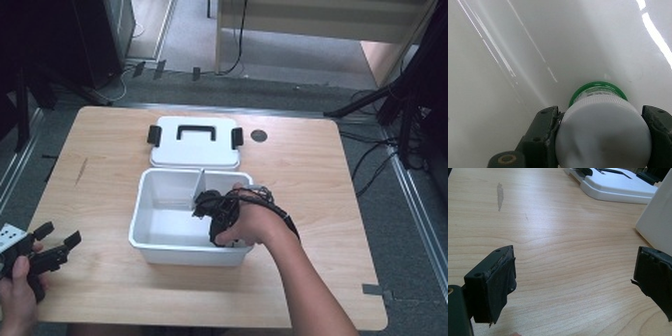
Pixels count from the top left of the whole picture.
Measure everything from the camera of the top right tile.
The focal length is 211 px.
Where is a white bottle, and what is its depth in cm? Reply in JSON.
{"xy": [601, 146], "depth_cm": 8.4}
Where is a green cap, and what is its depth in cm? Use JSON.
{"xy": [597, 88], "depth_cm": 13.0}
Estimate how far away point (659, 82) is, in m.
0.135
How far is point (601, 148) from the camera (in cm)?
8.4
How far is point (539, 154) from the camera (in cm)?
7.4
